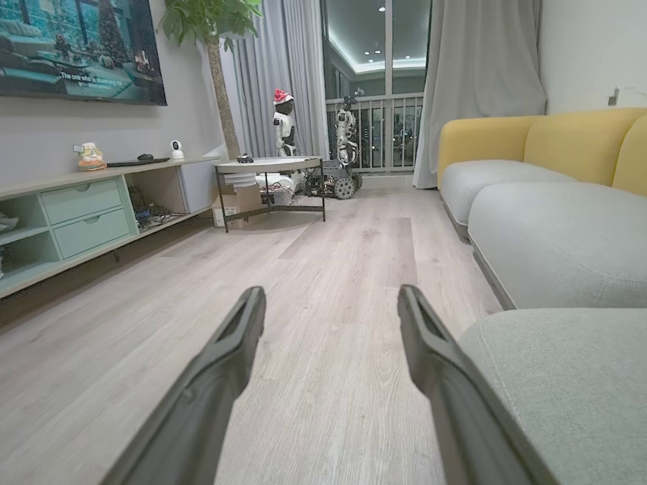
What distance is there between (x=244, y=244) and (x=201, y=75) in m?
1.752

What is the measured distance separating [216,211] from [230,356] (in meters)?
2.503

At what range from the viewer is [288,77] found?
11.961ft

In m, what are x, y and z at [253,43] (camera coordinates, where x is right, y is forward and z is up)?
(-0.717, 3.432, 2.031)

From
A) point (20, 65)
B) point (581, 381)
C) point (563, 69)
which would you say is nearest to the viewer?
point (581, 381)

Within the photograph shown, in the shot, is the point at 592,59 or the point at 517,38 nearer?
the point at 592,59

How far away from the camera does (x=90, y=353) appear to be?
110.4 cm

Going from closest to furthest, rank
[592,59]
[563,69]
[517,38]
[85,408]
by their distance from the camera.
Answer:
1. [85,408]
2. [592,59]
3. [563,69]
4. [517,38]

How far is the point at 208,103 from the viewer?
9.936ft

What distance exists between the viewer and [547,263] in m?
0.812

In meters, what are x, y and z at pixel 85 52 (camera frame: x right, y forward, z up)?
(-1.298, 1.823, 1.041)

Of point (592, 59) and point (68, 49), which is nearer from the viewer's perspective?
point (68, 49)

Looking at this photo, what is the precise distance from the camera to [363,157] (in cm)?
405.9

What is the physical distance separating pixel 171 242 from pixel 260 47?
7.714 ft

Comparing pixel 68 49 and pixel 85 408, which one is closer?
pixel 85 408

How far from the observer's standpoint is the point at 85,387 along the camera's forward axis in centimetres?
93.9

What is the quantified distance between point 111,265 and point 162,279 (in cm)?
49.8

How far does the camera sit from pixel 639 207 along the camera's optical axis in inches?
38.58

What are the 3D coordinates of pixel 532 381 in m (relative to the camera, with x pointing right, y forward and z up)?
(0.227, 0.362, -0.152)

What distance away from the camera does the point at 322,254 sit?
1.841 meters

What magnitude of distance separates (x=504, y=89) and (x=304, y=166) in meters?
2.199

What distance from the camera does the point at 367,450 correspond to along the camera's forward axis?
27.10 inches

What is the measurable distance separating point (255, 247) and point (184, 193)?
635mm
